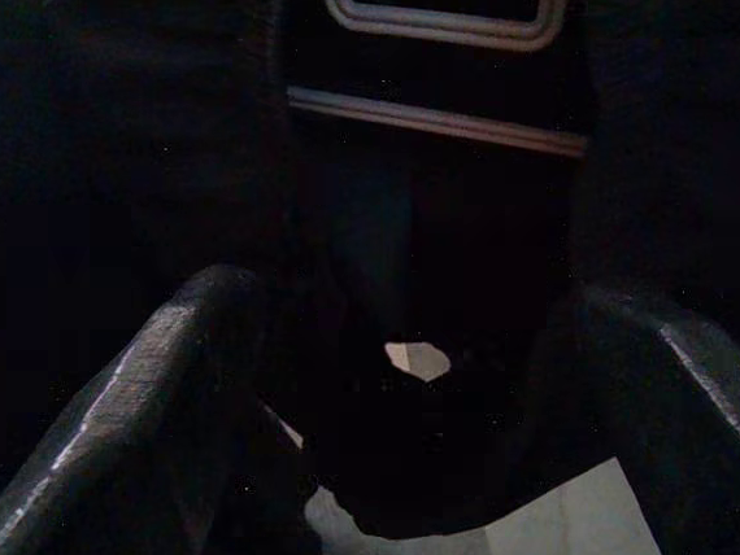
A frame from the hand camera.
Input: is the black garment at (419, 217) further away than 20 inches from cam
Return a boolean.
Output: false
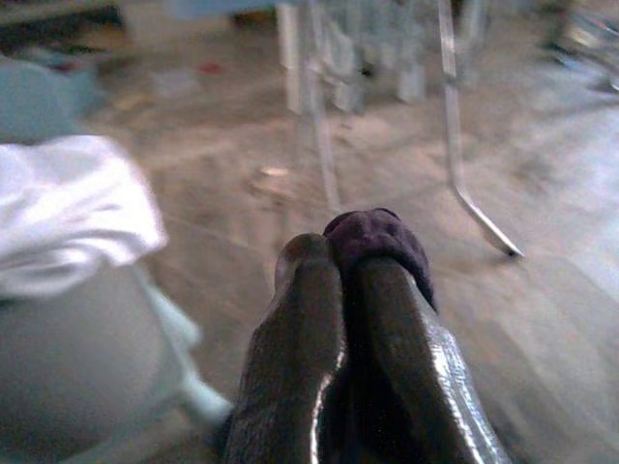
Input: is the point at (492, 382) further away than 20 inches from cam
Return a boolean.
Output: true
